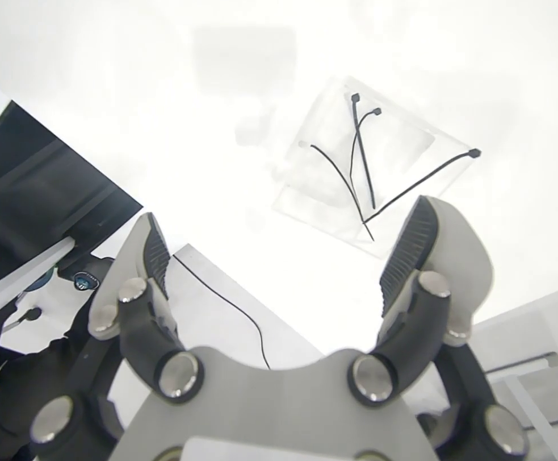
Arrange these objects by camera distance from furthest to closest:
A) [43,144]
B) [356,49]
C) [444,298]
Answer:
1. [43,144]
2. [356,49]
3. [444,298]

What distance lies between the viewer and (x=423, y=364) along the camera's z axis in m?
0.068

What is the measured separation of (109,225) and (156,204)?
528 millimetres

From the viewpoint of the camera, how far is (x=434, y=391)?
1593 millimetres

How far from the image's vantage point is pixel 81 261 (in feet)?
2.247

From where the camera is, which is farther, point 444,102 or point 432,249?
point 444,102

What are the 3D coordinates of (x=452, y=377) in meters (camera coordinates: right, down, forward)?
(0.049, 0.040, 0.078)

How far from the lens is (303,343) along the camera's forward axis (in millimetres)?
1442

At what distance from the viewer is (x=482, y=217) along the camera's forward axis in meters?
0.214

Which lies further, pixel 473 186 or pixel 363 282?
pixel 363 282

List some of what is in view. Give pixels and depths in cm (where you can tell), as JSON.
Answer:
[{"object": "thin black cable", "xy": [235, 306]}, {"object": "white table", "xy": [130, 29], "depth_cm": 14.6}, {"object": "clear sheet", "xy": [313, 205]}]

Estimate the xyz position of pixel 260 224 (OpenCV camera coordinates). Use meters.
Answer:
(-0.017, -0.008, 0.228)

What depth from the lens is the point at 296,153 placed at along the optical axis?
0.190 metres

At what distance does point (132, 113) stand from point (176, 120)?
0.107 feet

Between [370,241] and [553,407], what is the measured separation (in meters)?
2.260

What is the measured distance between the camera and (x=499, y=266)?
242 millimetres

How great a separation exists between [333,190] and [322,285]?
106mm

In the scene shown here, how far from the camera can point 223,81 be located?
16.2cm
